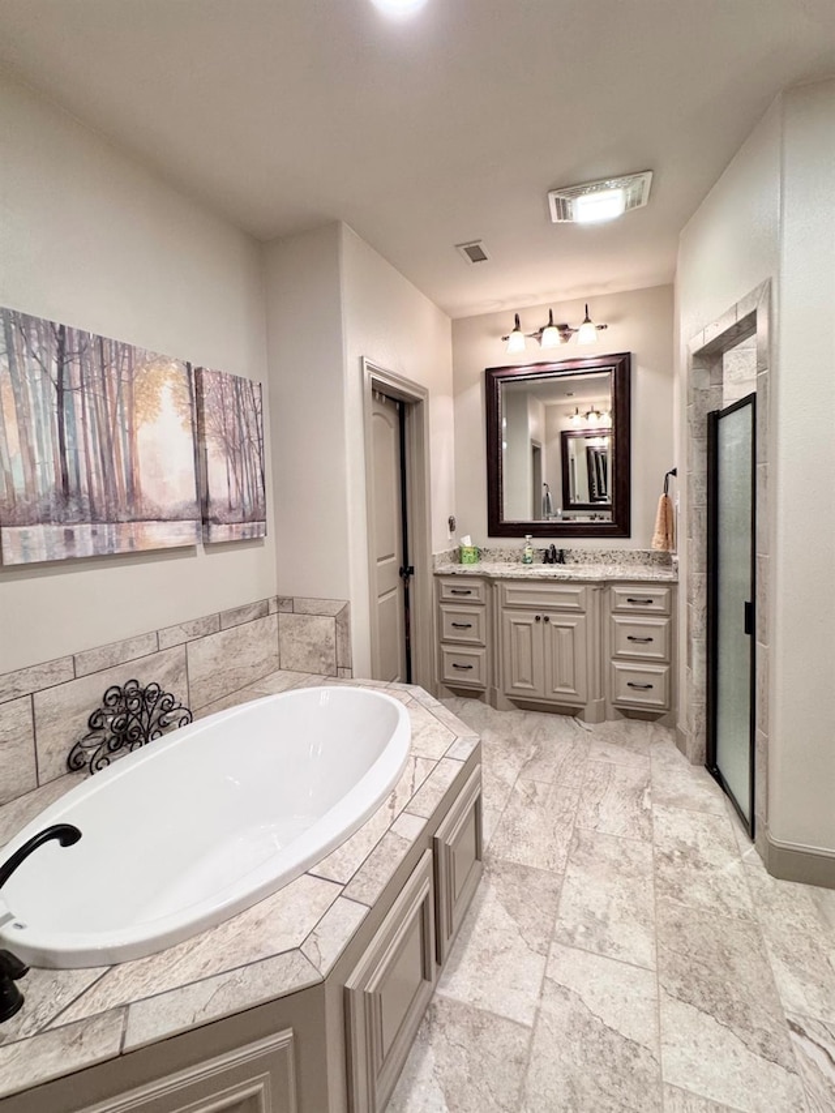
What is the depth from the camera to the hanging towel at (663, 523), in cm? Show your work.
Opposite edges: (663, 492), (663, 552)
Physical size across the line of sight ~ 38.6 cm
Size in the image = 552 - 492 = 60 px
Focal length ~ 530 px
Depth = focal length * physical size / size in the image = 530 * 38.6 / 60 = 341.0 cm
